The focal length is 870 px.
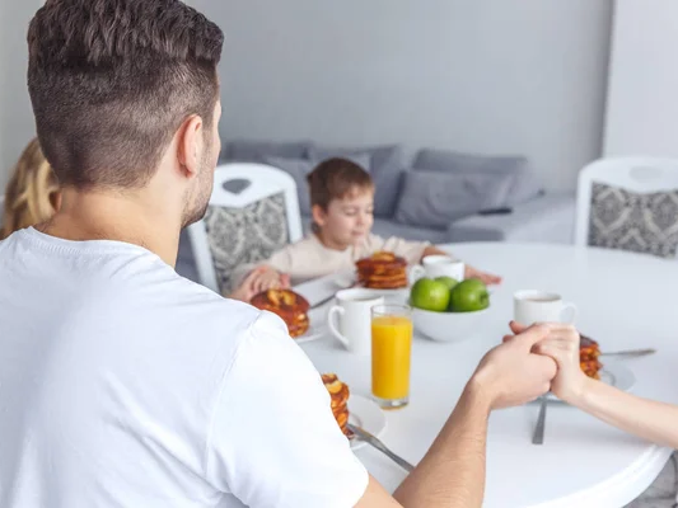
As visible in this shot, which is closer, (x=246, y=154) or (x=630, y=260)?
(x=630, y=260)

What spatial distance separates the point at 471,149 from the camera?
4.78 meters

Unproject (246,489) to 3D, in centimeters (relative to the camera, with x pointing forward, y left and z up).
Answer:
(75, 8, -20)

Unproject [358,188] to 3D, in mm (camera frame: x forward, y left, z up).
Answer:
(2511, -55, 189)

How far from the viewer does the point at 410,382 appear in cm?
143

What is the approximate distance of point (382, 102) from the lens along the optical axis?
507cm

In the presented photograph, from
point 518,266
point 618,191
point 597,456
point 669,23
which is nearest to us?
point 597,456

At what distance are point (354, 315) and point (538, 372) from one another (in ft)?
1.43

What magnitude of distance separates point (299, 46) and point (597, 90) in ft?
6.29

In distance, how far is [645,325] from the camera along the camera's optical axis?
1764 mm

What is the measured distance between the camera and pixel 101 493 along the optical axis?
2.46ft

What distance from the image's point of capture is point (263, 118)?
5.63 meters

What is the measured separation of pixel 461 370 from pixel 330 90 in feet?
13.0

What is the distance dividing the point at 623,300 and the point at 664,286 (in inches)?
8.6

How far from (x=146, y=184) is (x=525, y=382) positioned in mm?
619

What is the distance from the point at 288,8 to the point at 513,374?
4556 mm

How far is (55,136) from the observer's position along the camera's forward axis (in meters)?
0.83

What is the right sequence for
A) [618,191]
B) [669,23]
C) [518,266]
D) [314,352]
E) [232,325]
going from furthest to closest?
1. [669,23]
2. [618,191]
3. [518,266]
4. [314,352]
5. [232,325]

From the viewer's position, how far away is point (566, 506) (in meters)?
1.04

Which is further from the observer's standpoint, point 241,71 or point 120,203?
point 241,71

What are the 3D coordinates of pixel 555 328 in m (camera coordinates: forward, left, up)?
(1.28, -0.32, -0.11)

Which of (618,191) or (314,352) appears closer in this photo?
(314,352)

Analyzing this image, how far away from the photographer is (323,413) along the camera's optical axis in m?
0.76
